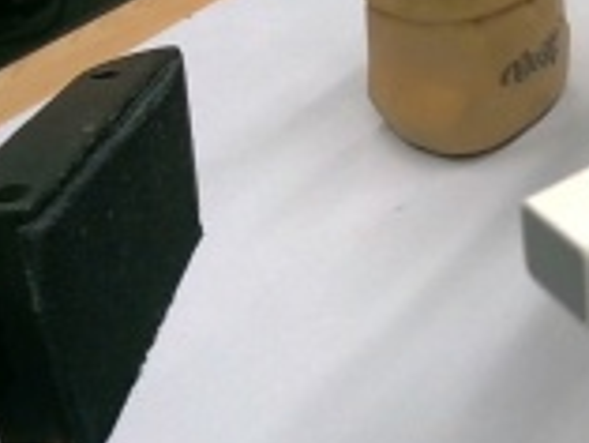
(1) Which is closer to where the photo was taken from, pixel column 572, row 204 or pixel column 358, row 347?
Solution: Should be pixel column 572, row 204.
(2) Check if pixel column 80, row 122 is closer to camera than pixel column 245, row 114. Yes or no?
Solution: yes
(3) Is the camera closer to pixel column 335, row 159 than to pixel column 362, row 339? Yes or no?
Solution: no
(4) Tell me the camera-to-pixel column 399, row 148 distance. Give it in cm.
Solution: It's roughly 33 centimetres from the lens.
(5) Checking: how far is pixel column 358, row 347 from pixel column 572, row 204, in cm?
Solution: About 14 centimetres, straight-line.
